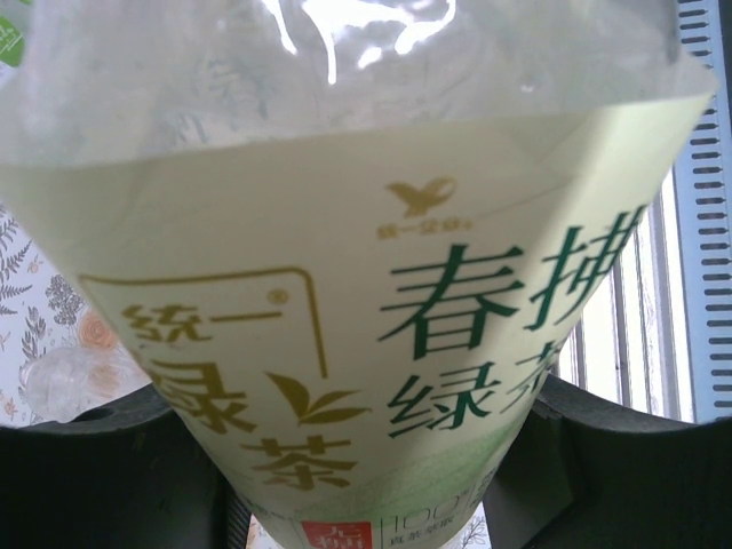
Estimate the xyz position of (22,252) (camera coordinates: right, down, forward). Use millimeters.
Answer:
(-318, -22, 415)

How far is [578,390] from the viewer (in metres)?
0.089

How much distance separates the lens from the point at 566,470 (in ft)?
0.224

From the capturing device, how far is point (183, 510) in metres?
0.076

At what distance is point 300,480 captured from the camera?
0.073m

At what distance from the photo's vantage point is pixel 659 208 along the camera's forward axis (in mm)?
327

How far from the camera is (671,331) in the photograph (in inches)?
12.53

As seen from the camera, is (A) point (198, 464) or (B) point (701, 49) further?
(B) point (701, 49)

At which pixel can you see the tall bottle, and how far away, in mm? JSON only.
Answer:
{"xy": [343, 378], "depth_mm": 57}

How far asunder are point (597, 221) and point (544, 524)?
60 millimetres

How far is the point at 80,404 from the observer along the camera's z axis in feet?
1.285

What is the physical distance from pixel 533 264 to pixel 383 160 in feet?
0.069

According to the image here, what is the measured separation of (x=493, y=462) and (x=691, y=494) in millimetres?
44

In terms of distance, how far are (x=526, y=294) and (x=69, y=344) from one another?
1.478 ft

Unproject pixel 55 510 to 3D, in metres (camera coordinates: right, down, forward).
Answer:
(-0.032, 0.025, 0.047)

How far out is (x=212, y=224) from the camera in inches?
1.71

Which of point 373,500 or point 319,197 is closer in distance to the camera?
point 319,197

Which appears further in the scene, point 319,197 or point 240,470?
point 240,470
